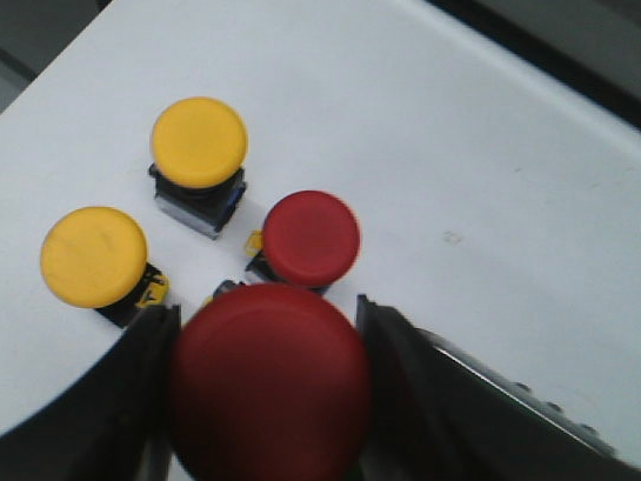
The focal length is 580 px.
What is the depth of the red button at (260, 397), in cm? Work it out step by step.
Actual size ≈ 3.7 cm
Opposite edges: (167, 397), (369, 397)
Apparent size = 369 - 167 = 202 px
Depth = focal length * actual size / apparent size = 580 * 3.7 / 202 = 10.6 cm
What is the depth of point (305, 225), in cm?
22.3
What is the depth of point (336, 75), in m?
0.333
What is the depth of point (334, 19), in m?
0.345
